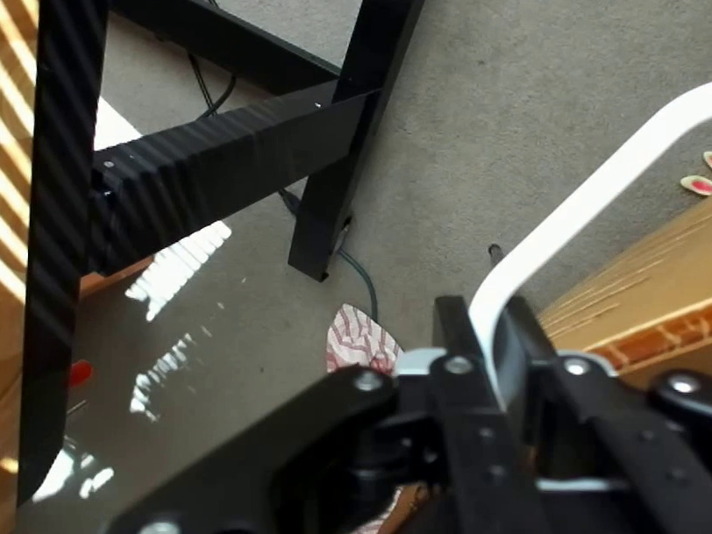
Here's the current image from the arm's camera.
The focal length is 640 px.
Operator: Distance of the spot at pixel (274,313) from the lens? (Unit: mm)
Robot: 1351
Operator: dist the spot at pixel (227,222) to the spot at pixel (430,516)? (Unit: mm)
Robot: 1259
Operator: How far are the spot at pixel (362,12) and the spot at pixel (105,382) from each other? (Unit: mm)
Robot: 1255
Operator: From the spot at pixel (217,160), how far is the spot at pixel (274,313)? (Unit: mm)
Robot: 731
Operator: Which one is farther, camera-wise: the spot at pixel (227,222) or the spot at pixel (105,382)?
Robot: spot at pixel (105,382)
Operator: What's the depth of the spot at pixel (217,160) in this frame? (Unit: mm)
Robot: 650
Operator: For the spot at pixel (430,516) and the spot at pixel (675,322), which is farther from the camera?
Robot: spot at pixel (675,322)
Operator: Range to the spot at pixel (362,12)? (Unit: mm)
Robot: 889
